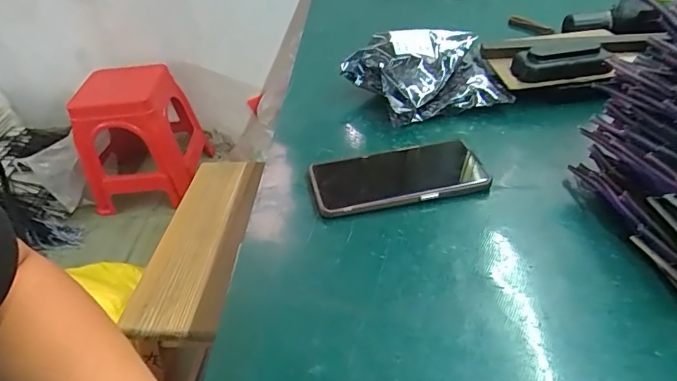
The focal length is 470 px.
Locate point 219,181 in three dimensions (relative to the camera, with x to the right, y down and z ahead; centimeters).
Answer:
(-21.0, -1.5, 83.5)

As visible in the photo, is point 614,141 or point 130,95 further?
point 130,95

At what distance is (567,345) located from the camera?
12.37 inches

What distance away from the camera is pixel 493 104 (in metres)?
0.523

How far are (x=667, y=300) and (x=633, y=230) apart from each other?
0.202ft

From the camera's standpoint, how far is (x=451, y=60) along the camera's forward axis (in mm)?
543

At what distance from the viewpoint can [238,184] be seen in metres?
0.813

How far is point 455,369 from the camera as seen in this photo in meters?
0.307

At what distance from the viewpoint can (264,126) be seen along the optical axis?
1.405 meters

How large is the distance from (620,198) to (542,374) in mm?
171

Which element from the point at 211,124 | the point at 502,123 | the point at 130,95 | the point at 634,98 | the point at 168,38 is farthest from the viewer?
the point at 211,124

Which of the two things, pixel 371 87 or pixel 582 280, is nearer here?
pixel 582 280

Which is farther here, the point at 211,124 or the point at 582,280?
the point at 211,124

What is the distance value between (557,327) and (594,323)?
0.083 ft

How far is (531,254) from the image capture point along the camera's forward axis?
1.229 ft

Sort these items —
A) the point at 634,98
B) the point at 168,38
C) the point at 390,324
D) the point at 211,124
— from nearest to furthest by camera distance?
the point at 390,324
the point at 634,98
the point at 168,38
the point at 211,124

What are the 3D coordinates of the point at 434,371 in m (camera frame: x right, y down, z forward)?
(0.062, 0.118, 0.306)

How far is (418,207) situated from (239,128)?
1.296 metres

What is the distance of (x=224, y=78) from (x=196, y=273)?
1.006m

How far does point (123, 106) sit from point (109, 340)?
1.169 m

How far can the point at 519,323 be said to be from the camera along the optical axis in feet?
1.082

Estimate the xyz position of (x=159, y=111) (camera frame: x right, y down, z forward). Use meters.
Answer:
(-0.530, -0.236, 1.399)

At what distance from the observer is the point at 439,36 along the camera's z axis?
540 millimetres
